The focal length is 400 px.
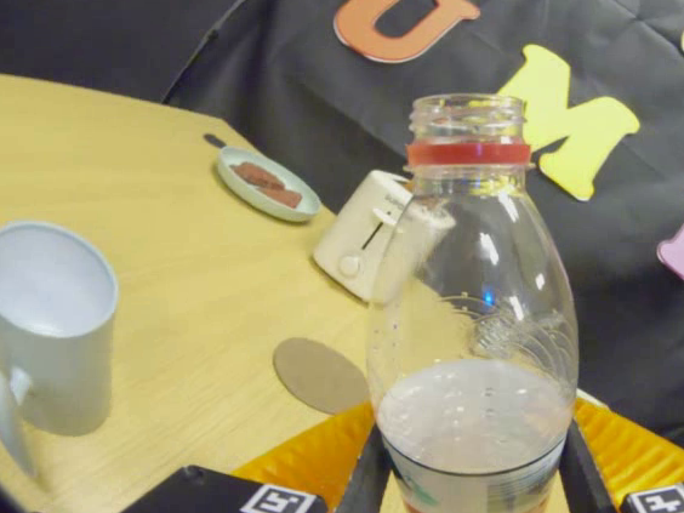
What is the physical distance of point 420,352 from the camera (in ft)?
0.304

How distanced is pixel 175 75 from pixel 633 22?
50.33 inches

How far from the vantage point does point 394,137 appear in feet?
2.698

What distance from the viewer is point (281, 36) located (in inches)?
35.19

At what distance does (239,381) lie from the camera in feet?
0.984

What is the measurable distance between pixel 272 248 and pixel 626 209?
2.358 ft

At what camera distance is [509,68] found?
73.9 cm

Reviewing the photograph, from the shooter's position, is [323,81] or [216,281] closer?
[216,281]

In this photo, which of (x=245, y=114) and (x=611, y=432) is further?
(x=245, y=114)

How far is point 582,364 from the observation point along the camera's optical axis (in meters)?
0.755

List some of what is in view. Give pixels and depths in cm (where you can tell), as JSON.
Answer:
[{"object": "clear plastic bottle", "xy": [473, 330]}, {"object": "small white toaster", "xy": [364, 245], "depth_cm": 49.0}, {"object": "pale yellow wooden table", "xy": [170, 281], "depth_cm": 37.3}, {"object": "pale green plate", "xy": [268, 184], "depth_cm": 62.7}, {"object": "round brown cork coaster", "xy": [318, 374], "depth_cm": 34.6}, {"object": "white ceramic mug", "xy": [46, 330]}]

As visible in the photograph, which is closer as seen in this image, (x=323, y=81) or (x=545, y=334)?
(x=545, y=334)

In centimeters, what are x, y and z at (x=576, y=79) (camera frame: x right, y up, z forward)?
(49.5, 47.0, 69.6)

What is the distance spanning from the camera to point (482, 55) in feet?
2.477

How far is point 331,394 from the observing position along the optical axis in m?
0.326

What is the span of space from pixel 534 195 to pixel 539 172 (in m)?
0.059

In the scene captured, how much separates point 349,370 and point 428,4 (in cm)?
94.5

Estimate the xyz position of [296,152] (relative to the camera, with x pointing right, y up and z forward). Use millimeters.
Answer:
(-116, 270, 895)
